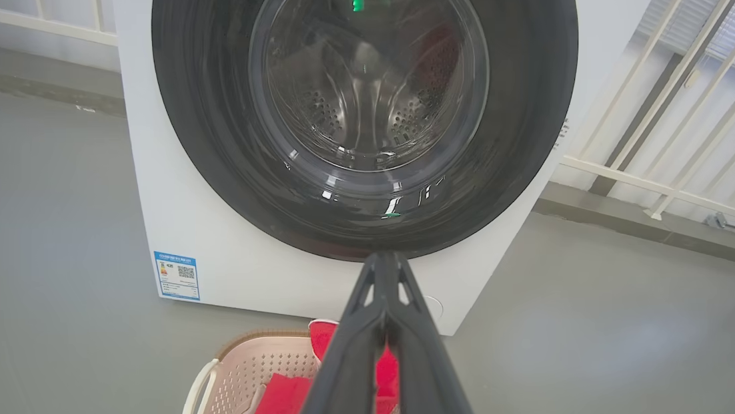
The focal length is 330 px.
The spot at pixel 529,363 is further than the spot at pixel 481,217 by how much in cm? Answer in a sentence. The front-to-back separation from the spot at pixel 481,217 back to the spot at pixel 529,363 is 20.9 centimetres.
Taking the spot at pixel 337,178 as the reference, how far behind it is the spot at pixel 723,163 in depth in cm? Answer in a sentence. The depth gap between the spot at pixel 337,178 and the farther spot at pixel 723,163 is 77.0 centimetres.
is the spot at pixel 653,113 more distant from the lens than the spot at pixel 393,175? Yes.
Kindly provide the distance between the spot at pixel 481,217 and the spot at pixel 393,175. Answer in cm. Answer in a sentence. A string stretched from the spot at pixel 481,217 to the spot at pixel 393,175 would measure 13.8 centimetres.
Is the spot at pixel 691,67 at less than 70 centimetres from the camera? No.
